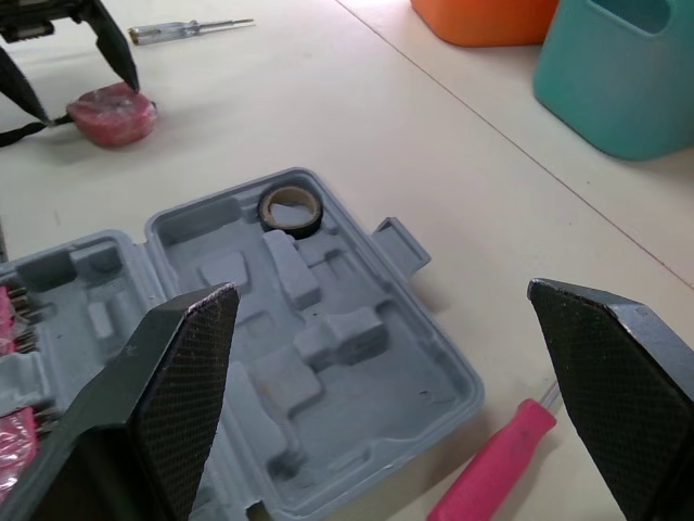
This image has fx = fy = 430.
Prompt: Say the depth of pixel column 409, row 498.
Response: 191 millimeters

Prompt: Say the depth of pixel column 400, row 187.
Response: 324 millimeters

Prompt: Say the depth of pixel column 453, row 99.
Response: 410 millimeters

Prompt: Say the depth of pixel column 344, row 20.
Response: 497 millimeters

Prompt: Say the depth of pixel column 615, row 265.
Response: 293 millimeters

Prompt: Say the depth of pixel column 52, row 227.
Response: 280 millimeters

